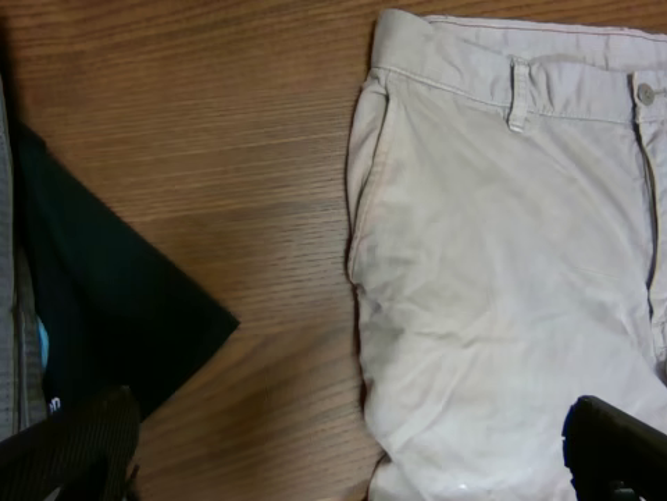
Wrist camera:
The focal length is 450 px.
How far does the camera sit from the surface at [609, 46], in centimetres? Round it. 35
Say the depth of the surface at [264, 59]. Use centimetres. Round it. 33
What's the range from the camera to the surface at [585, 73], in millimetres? 346
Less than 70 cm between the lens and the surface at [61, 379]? Yes
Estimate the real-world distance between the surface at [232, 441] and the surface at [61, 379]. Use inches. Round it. 5
